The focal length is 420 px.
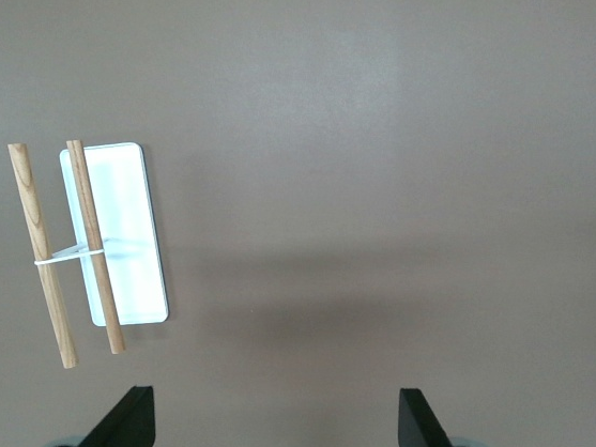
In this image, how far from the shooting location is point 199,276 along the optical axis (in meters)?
0.561

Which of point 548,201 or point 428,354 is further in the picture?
point 428,354

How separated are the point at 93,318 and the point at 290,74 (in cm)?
42.4

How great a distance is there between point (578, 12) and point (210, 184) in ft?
1.586

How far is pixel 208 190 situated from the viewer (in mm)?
541

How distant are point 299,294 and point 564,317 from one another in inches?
14.04

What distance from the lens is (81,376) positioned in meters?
0.597

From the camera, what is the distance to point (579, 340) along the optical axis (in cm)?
54.4

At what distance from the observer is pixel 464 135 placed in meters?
0.512

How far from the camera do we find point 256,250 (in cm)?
55.0

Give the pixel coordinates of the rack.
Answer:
(108,236)

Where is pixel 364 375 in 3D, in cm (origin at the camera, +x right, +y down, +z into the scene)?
(9.3, 21.4, 57.0)

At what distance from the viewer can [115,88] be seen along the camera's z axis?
528 mm

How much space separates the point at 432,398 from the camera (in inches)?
22.42

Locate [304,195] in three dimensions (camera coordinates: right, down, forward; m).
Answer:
(0.008, -0.036, 0.535)

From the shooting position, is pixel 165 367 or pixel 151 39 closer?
pixel 151 39

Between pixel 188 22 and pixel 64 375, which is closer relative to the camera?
pixel 188 22

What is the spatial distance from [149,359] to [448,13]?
0.597 meters
